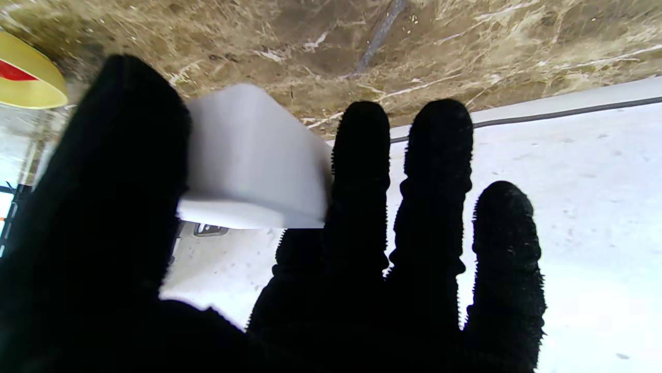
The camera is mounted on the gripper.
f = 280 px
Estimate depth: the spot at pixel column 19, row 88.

Close to 29.4 cm.

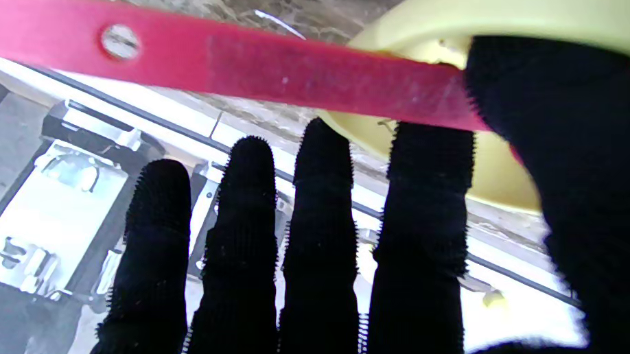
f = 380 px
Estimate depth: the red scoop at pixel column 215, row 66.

Close to 8.0 cm.

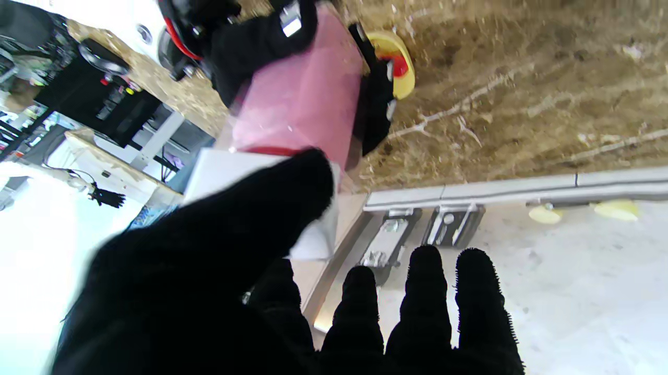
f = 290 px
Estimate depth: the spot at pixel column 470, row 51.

Close to 32.9 cm.

